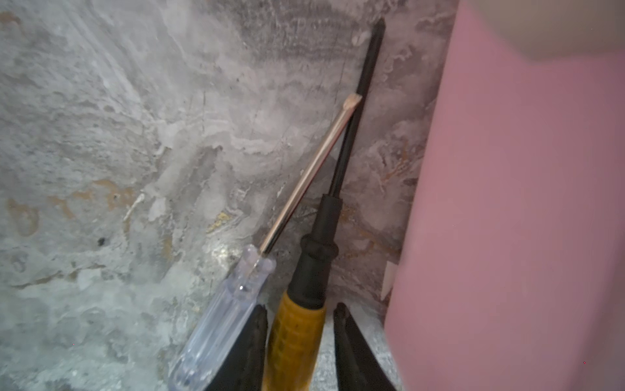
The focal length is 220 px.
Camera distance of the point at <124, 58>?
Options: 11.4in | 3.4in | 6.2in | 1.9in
3.4in
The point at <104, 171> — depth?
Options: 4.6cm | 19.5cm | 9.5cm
9.5cm
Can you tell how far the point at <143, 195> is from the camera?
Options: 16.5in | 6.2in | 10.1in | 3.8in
3.8in
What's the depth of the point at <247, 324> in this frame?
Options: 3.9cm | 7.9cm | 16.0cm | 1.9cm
7.9cm
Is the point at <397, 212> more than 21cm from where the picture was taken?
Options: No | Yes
No
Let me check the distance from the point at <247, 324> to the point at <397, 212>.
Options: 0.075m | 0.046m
0.075m
